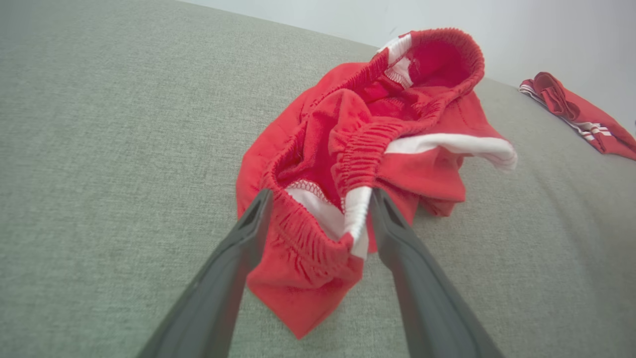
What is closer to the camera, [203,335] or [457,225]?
[203,335]

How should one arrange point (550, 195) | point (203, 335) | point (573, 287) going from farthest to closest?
point (550, 195), point (573, 287), point (203, 335)

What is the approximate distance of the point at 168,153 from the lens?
14.3 cm

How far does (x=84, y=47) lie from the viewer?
183mm

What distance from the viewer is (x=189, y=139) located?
0.498 feet

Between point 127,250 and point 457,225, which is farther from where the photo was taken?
point 457,225

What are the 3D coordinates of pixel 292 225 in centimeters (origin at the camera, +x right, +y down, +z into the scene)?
(-1.1, 1.6, 10.7)

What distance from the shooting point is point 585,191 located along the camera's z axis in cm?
24.3

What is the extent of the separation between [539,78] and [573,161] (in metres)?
0.23

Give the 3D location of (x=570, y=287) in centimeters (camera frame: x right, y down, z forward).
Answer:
(18.2, 7.1, 16.2)

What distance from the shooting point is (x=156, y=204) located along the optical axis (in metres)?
0.13

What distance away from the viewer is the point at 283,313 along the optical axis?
11.1 centimetres

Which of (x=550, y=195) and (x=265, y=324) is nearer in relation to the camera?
(x=265, y=324)

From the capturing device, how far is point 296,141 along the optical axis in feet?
0.44

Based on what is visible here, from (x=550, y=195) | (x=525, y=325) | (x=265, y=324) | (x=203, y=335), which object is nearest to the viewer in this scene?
(x=203, y=335)

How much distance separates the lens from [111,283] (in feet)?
0.34

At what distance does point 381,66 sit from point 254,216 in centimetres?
14.2

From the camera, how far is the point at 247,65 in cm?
21.5

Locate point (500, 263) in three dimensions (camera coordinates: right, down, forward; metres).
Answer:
(0.125, 0.051, 0.160)

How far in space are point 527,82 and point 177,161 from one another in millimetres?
600

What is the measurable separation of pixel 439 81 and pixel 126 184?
212mm

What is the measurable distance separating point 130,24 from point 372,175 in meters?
0.28

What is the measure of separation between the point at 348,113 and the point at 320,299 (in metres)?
0.09
